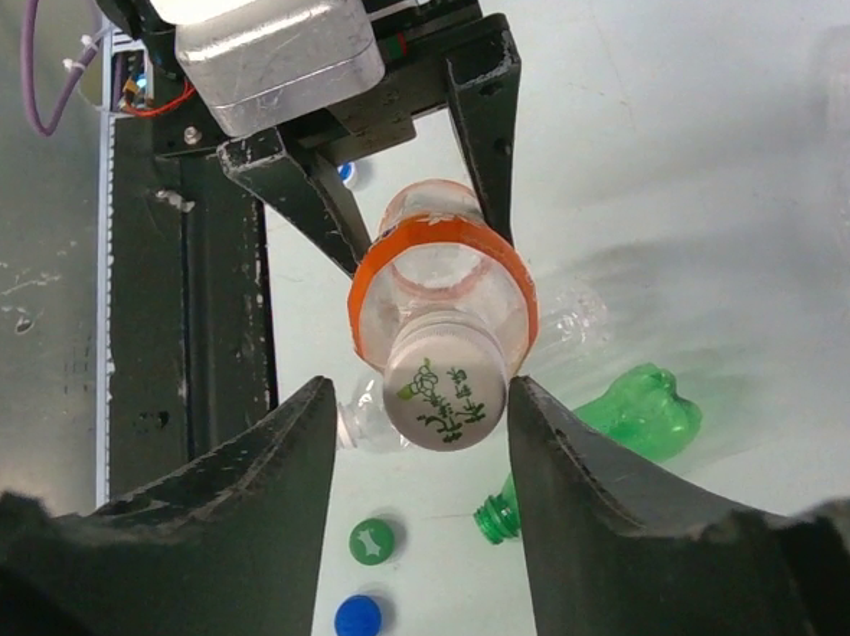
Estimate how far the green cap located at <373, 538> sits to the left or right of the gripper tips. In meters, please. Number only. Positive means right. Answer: -0.032
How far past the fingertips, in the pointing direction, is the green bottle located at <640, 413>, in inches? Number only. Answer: 4.6
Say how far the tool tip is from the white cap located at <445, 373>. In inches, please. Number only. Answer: 0.3
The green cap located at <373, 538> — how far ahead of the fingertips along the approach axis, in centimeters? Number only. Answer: 6.6
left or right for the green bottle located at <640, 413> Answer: right
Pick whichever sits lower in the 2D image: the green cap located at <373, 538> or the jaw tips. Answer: the green cap located at <373, 538>
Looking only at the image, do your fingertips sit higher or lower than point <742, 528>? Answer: higher
